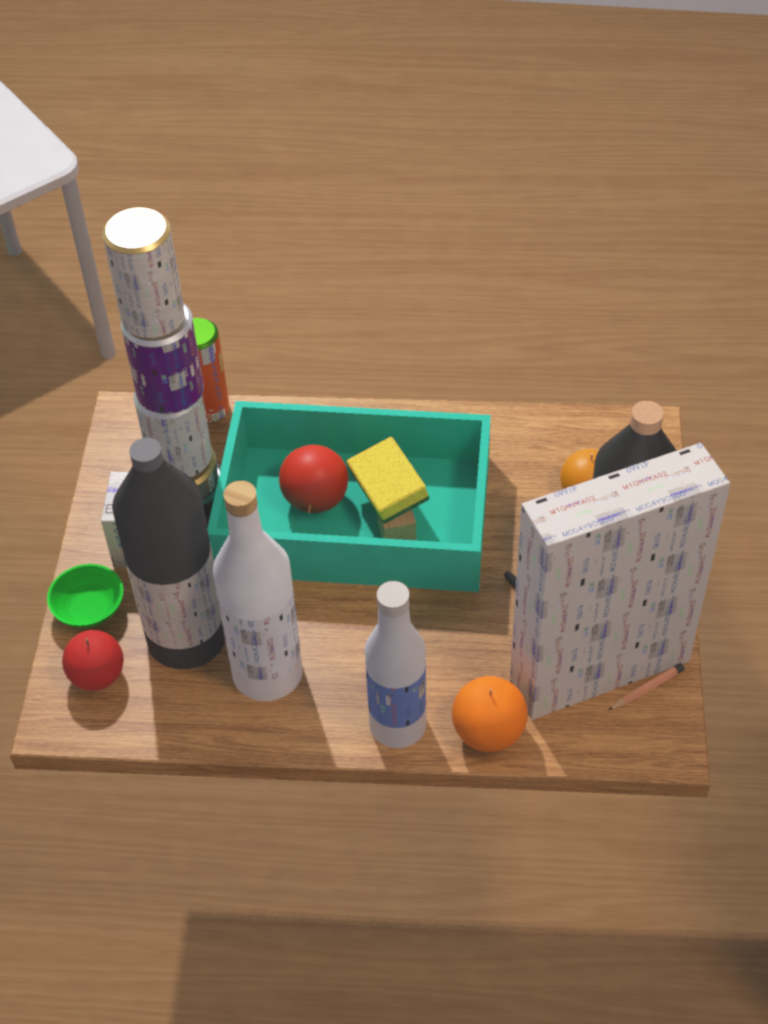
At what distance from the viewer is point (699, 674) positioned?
5.409 feet

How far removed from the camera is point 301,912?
2.264 metres

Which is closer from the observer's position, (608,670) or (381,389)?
(608,670)

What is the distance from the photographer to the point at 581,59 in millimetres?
3558

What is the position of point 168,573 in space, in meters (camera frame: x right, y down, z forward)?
(-0.214, 0.061, 1.535)

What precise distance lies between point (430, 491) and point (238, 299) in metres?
1.377

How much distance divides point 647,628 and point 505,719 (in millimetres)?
173

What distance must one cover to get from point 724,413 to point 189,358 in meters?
1.498

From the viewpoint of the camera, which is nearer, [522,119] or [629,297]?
[629,297]

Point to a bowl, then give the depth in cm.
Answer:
(85,595), 173.1 cm

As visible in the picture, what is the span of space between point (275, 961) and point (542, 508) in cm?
107.7

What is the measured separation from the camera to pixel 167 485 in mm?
1476

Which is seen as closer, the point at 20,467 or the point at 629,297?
the point at 20,467

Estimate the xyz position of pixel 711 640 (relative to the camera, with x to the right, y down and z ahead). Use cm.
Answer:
(54.0, 21.2, 254.4)

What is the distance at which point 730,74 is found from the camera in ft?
11.506

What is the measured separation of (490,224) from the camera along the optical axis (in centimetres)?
320.7

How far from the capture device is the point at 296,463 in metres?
1.746

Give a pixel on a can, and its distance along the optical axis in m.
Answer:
[144, 272], 1.504 m

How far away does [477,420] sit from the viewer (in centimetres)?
178.6
